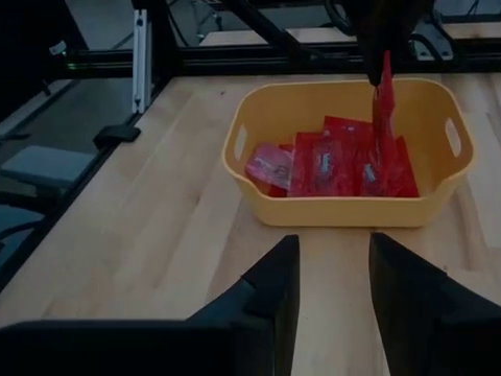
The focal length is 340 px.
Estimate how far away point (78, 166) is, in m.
0.705
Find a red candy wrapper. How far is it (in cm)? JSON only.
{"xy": [268, 163], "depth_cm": 34.8}
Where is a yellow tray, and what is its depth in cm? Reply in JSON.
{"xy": [283, 110], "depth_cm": 37.7}
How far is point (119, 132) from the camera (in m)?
0.460
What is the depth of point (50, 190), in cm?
70.6
